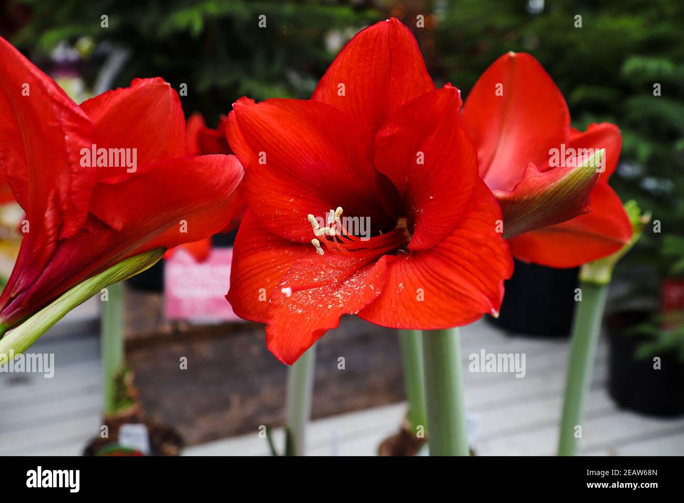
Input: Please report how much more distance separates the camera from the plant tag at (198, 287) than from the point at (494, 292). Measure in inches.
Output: 25.6
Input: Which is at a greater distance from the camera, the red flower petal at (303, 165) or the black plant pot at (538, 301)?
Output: black plant pot
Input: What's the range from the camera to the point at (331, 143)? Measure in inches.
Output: 18.1
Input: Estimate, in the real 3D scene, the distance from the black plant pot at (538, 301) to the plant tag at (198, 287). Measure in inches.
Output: 24.1
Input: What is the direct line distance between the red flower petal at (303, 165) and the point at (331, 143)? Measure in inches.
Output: 0.7
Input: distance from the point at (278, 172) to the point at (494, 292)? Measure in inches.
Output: 4.9
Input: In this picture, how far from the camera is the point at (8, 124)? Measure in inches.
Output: 17.2
